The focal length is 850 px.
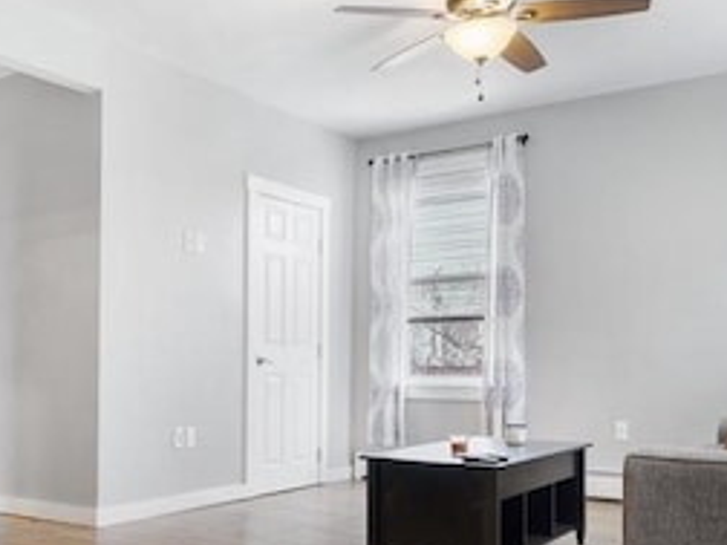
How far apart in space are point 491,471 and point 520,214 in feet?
10.1

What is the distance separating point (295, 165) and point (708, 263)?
2.66 meters

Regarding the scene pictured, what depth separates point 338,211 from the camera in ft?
21.4

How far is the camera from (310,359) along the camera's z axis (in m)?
6.04

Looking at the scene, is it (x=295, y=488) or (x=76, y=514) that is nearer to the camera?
(x=76, y=514)

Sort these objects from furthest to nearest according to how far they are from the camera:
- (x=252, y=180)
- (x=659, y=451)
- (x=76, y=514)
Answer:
(x=252, y=180)
(x=76, y=514)
(x=659, y=451)

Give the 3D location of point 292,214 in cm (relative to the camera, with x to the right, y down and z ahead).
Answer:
(-52, -38, 601)

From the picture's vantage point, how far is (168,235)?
4.86 metres

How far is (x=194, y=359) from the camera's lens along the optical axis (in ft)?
16.3

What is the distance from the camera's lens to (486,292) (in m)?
6.06

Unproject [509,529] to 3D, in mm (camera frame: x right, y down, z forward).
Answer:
(605, 1107, 3649)

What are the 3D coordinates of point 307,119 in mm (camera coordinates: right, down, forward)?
(-436, -1038, 6156)

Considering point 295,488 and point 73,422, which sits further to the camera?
point 295,488

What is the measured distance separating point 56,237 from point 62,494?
4.64 ft

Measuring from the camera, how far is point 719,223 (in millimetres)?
5493

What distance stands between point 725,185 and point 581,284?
37.8 inches

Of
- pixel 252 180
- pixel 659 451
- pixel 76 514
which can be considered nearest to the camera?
pixel 659 451

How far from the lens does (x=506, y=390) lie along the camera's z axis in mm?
5735

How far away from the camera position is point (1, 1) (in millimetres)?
3906

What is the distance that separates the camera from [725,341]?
17.6 feet

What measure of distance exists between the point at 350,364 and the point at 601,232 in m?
1.99

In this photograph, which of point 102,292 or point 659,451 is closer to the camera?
point 659,451

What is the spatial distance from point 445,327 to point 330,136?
164cm
